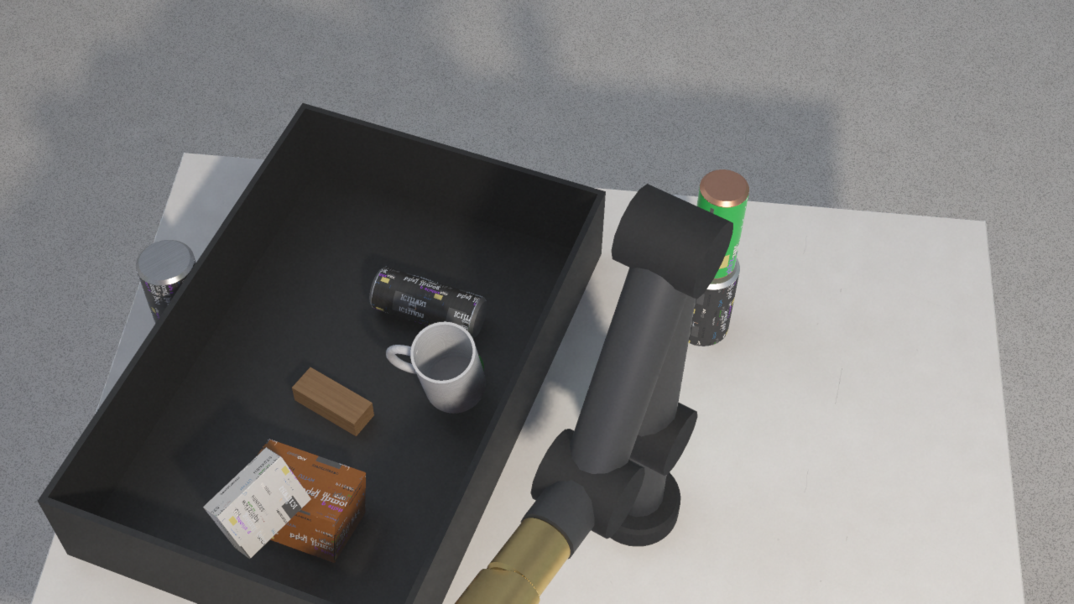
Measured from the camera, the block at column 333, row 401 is 1.64 m away.
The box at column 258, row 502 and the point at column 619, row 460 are 0.40 m apart.
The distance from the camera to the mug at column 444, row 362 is 1.66 m.
